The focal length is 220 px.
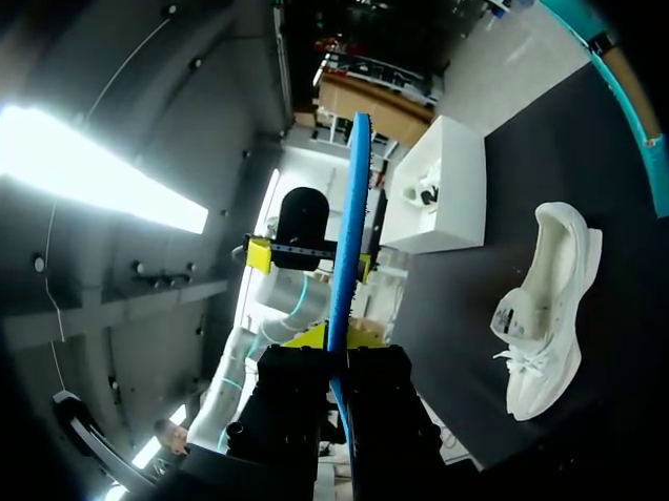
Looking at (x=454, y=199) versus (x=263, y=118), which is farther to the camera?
(x=263, y=118)

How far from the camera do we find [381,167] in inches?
190.32

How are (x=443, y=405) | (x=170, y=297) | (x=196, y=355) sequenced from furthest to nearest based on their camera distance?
(x=196, y=355)
(x=170, y=297)
(x=443, y=405)

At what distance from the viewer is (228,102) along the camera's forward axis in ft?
9.750

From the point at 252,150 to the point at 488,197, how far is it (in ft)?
17.540

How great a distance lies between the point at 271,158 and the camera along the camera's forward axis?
474.9cm

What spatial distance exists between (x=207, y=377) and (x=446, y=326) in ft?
20.172

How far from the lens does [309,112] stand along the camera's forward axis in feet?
13.598

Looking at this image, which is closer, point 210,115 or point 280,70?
point 210,115

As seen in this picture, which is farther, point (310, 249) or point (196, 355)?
point (196, 355)

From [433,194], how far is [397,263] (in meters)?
2.277

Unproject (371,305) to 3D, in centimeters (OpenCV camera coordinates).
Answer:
(64.7, 95.3, 377.1)

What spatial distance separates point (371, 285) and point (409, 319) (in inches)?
129.69

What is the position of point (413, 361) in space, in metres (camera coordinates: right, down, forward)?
(0.233, 0.330, 0.570)

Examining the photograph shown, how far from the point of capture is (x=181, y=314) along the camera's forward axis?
3447 millimetres

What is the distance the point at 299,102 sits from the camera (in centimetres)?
413.1

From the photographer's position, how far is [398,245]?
2.212 ft

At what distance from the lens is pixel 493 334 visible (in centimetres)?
31.5

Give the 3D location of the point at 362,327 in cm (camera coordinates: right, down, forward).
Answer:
(38.5, 106.8, 296.1)

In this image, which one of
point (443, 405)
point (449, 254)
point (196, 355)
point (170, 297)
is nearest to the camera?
point (443, 405)

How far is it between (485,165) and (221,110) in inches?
158.33

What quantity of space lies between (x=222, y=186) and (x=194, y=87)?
89.29 inches

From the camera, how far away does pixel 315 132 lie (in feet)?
15.865
